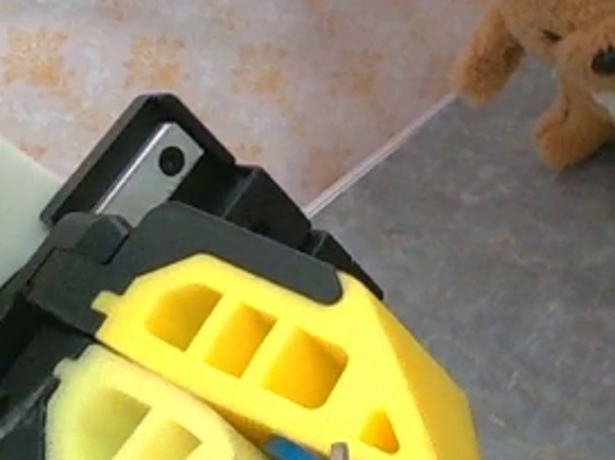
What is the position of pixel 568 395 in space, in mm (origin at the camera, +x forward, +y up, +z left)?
(509, -98, -154)

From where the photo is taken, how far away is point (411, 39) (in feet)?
2.701

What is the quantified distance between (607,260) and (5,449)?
493mm

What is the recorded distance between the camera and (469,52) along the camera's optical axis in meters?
0.556

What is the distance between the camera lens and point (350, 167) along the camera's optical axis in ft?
2.822

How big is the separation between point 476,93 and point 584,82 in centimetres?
9.2

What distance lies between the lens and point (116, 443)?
129 millimetres

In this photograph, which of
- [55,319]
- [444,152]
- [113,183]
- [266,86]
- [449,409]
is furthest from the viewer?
[266,86]

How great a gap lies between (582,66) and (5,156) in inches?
14.76

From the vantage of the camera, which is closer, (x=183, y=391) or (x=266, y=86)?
(x=183, y=391)

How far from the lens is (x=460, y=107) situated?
0.755m

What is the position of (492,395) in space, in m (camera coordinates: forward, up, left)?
(0.537, -0.103, -0.114)

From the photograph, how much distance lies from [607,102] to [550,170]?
116mm

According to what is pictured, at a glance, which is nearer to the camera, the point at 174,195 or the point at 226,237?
the point at 226,237

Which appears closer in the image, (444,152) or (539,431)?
(539,431)

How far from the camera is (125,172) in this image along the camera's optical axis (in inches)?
6.71

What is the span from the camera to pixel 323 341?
12.3 cm

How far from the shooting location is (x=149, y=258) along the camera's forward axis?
5.56 inches

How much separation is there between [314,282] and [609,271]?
46.8 cm

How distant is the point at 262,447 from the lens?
0.400ft

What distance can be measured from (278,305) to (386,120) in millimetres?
738

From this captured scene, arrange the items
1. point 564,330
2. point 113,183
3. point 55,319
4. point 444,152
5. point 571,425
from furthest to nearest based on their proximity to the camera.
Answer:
point 444,152 > point 564,330 > point 571,425 > point 113,183 > point 55,319

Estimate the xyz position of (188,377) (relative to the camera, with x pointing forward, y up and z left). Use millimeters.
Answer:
(126, -21, 17)
